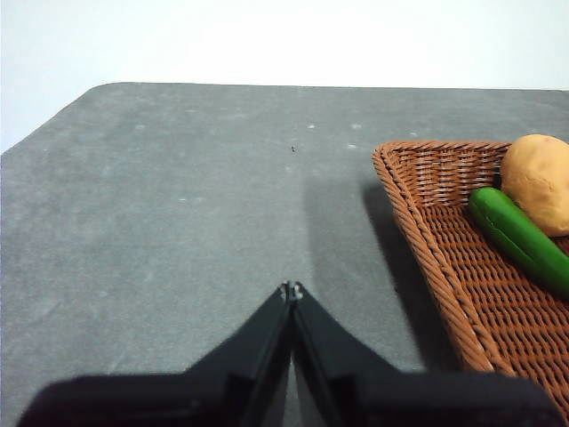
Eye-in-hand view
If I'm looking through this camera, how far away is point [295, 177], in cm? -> Estimated at 44.9 centimeters.
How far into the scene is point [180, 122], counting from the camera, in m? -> Estimated at 0.575 meters.
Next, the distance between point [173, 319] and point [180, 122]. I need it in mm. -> 370 millimeters
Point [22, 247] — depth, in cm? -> The camera is 33.4 centimeters from point [22, 247].
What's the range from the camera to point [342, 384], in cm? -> Estimated at 6.3 centimeters.
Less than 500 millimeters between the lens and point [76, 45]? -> No.
